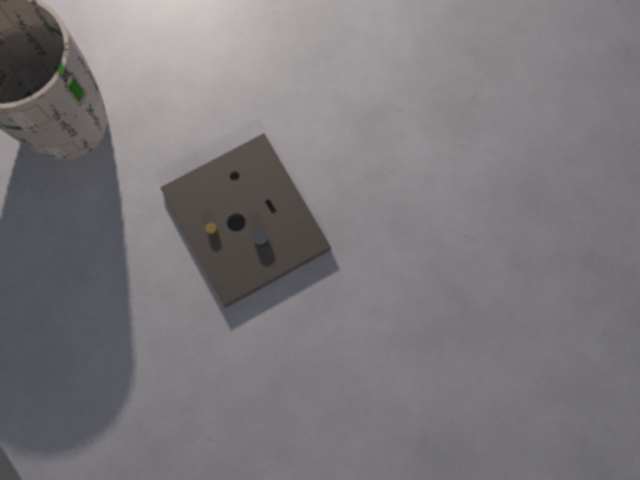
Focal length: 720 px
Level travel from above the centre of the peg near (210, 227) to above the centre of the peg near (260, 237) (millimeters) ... 41 millimetres
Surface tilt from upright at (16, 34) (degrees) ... 2 degrees
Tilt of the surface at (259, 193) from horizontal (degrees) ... 0 degrees
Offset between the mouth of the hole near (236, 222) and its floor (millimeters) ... 9 millimetres
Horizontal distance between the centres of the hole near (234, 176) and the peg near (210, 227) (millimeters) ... 50 millimetres
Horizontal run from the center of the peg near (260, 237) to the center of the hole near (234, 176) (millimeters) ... 59 millimetres
